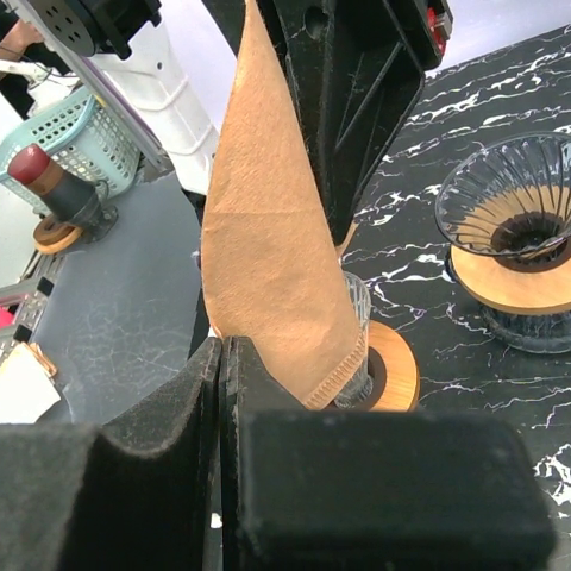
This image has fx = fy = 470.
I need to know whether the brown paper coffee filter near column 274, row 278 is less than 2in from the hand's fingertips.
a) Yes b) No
a
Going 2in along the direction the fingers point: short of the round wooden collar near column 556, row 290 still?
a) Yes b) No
a
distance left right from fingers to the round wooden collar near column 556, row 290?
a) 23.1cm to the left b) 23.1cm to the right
b
